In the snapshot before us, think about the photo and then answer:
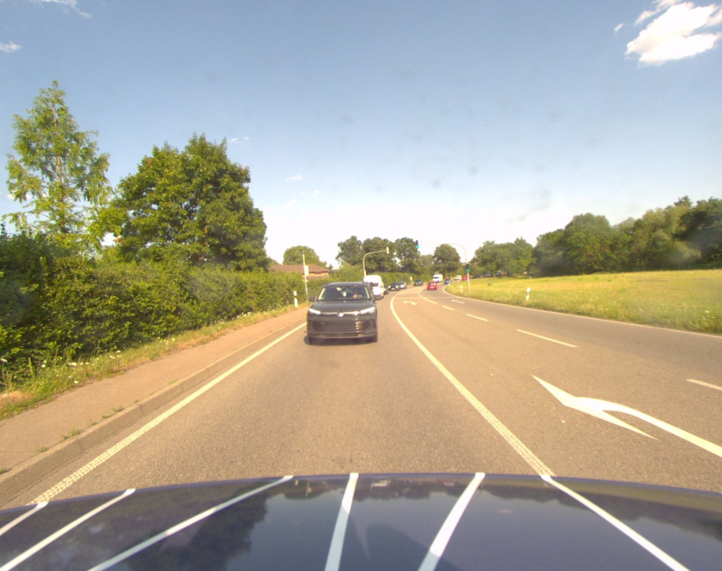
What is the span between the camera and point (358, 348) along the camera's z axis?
9632 mm

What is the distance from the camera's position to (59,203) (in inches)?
504

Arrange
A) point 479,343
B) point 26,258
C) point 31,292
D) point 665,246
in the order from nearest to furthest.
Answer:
point 31,292 < point 26,258 < point 479,343 < point 665,246

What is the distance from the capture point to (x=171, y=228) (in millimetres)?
20086

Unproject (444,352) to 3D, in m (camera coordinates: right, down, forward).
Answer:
(1.98, 1.59, 8.94)

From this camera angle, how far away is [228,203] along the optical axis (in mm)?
20787

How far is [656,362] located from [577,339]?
276cm

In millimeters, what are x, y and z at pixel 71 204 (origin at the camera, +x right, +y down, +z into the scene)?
(-10548, -2945, 13368)

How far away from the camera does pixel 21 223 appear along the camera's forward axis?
1274 centimetres

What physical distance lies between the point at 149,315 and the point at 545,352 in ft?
32.2

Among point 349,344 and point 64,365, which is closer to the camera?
point 64,365

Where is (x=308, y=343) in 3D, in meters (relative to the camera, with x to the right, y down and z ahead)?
(-1.36, 1.49, 9.61)

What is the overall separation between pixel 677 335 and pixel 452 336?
5770 millimetres

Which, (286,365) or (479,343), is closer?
(286,365)

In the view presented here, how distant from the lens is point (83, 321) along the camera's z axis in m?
6.80

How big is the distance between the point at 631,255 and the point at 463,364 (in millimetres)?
92571

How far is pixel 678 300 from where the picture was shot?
651 inches

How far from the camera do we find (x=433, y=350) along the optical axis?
9.07 metres

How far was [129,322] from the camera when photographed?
793 centimetres

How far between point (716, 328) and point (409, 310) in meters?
13.9

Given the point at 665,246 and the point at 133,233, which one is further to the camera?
the point at 665,246

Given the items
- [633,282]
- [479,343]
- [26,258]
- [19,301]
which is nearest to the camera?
[19,301]

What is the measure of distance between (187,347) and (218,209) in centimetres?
1213
